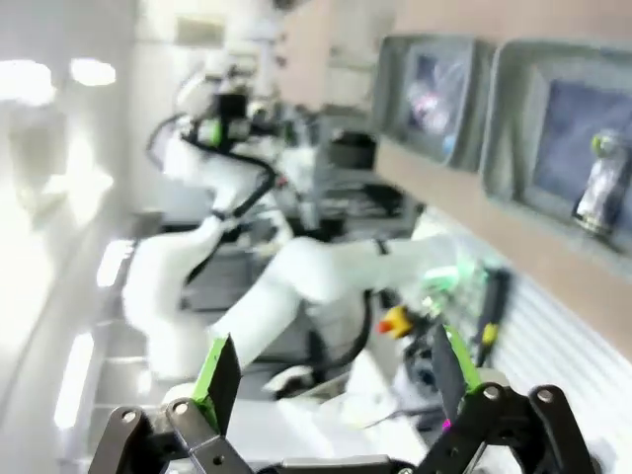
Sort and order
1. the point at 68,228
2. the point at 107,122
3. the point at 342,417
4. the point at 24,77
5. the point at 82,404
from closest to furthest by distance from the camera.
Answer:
the point at 342,417, the point at 24,77, the point at 82,404, the point at 68,228, the point at 107,122

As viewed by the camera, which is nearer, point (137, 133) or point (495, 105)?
point (495, 105)

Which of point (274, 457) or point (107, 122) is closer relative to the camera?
point (274, 457)

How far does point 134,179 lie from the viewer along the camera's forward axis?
5039mm

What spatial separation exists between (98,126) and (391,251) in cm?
389.8

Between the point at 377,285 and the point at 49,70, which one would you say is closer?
the point at 377,285

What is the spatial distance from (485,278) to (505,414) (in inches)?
26.76

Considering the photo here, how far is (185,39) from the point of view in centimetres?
433.0

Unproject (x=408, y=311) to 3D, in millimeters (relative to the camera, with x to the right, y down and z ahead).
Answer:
(263, 187, 987)

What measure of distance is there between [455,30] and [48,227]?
9.521 ft

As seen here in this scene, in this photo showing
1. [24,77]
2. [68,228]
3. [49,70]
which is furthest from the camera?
[68,228]

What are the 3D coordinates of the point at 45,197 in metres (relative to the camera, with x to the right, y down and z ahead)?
(-2.070, -0.372, 2.224)

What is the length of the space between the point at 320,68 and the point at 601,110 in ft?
4.992

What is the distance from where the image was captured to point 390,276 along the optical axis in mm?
780

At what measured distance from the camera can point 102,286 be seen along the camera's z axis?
3.442 metres

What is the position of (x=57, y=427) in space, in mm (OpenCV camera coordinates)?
(-1866, 1320, 1901)

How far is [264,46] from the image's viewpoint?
4.689m

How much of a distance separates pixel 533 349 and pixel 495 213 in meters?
0.293

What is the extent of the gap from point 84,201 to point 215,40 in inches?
117.11

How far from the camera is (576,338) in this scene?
1.615 ft

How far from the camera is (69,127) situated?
2.623 m

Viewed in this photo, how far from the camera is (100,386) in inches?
103.63

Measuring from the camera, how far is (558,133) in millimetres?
379
